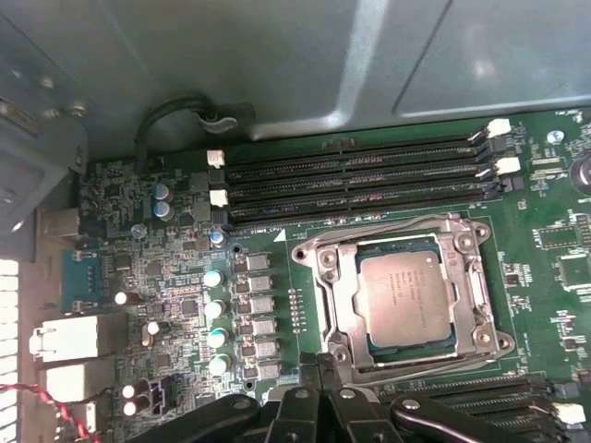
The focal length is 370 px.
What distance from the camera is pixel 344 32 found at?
0.426 ft

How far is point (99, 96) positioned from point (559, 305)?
0.233m

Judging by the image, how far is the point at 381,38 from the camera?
0.428ft

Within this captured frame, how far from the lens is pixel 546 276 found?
0.184 metres

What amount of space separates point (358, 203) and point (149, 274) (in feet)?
0.371

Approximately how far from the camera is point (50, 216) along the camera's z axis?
0.165 metres

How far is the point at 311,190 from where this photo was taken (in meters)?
0.191

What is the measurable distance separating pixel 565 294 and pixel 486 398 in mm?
67

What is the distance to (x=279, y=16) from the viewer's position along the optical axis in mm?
119

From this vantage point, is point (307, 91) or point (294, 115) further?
point (294, 115)

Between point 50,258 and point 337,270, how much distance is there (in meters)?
0.135

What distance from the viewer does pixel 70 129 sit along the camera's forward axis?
0.148m

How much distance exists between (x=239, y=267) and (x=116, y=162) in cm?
8.8

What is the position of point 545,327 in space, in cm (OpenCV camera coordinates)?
(12.4, 5.0, 18.0)

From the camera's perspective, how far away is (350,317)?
0.174 meters

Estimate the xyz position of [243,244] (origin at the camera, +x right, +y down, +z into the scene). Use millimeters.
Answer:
(-27, 9, 188)

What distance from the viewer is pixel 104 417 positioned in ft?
0.539

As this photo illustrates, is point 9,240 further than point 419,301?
No

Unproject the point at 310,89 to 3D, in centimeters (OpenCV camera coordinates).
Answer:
(0.7, -6.2, 16.4)

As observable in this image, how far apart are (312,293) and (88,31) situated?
13.8cm
